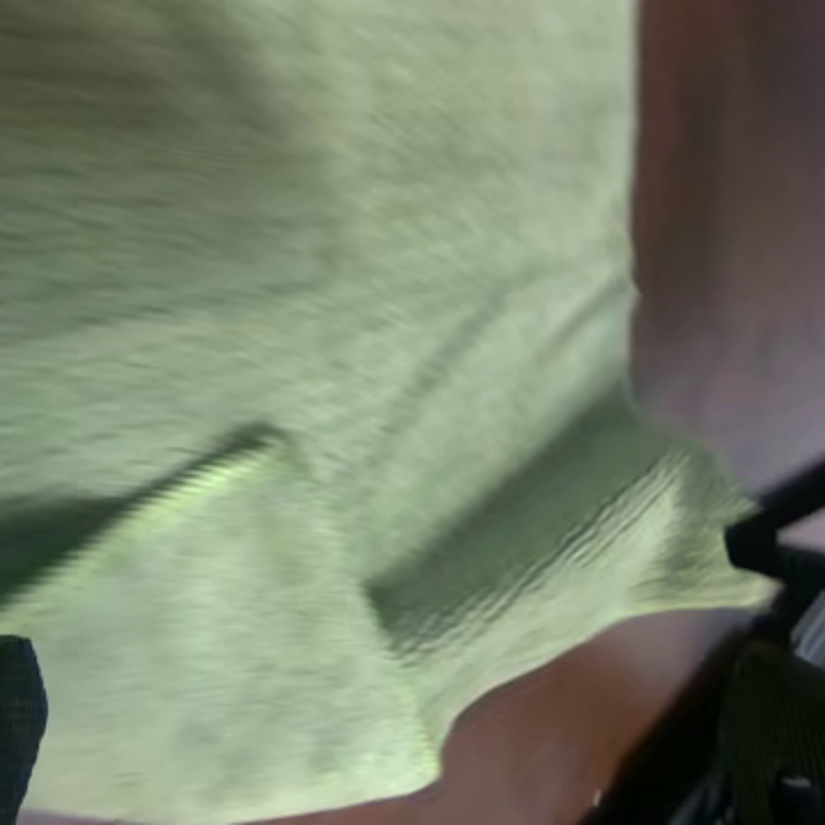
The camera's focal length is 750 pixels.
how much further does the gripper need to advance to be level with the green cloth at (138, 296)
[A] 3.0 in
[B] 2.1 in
A
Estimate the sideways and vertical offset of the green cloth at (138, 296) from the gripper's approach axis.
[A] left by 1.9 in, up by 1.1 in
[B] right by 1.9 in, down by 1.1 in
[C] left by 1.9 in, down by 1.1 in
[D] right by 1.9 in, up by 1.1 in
A
